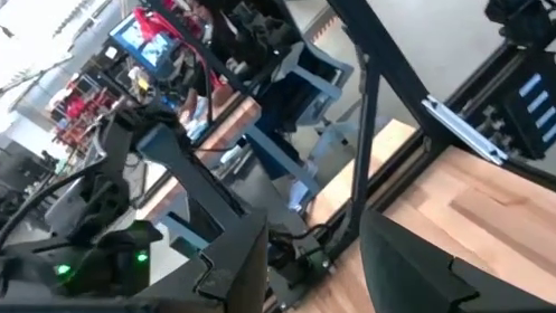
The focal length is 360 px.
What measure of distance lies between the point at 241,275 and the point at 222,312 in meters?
0.01

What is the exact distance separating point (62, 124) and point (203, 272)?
5.57 m

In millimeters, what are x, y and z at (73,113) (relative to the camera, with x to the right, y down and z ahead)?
(-2692, -564, 4834)

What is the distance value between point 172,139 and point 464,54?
7.097 ft

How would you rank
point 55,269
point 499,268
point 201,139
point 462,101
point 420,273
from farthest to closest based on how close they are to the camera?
1. point 201,139
2. point 462,101
3. point 499,268
4. point 55,269
5. point 420,273

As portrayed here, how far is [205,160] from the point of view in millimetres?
1637

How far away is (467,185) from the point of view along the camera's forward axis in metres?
0.58

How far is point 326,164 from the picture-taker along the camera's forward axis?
2.07 metres

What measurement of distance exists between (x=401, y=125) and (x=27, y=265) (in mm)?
675

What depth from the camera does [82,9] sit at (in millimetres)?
4540

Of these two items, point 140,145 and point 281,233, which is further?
point 281,233

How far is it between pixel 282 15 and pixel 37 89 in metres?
4.34

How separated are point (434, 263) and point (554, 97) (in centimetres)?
77.5

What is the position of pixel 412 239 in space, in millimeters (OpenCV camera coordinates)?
(31, 19, 82)

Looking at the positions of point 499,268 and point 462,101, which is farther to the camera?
point 462,101

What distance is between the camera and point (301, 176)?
1.92 meters

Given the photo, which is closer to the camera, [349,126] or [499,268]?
[499,268]

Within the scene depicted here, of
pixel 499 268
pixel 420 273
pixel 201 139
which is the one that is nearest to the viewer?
pixel 420 273

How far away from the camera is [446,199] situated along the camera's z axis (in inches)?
23.04

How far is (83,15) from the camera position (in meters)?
4.56

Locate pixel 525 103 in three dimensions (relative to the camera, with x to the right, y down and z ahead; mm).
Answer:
(453, -97, 650)

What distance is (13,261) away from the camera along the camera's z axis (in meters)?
0.28

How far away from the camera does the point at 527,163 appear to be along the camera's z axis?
1.726ft
